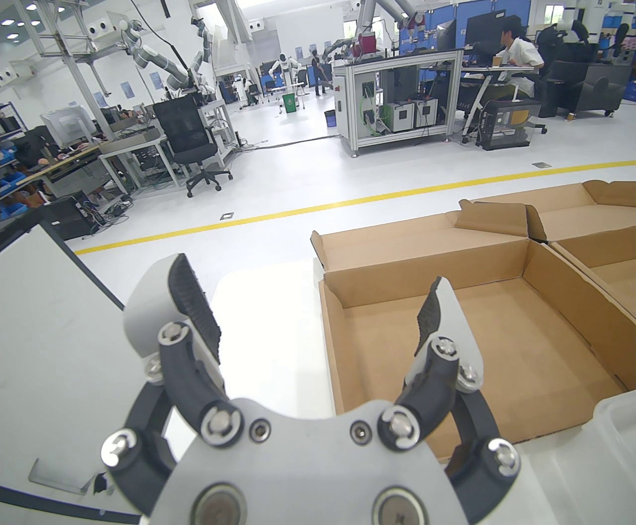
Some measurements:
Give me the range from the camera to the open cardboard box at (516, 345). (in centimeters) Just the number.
28.1

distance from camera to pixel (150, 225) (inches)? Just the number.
96.6

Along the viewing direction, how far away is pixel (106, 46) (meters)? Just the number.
2.941

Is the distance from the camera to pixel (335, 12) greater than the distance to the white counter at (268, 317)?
yes

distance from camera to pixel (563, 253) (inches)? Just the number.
11.5

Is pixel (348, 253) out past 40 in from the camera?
no

